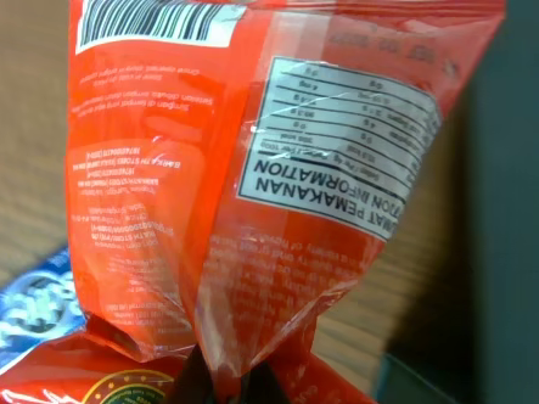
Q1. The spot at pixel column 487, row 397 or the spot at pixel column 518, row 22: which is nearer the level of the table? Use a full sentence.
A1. The one that's lower is the spot at pixel column 518, row 22.

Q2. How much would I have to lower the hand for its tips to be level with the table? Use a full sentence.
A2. The tool tip's height over the table is 4.5 in.

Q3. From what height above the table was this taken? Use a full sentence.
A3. The lens's height over the table is 8.3 in.

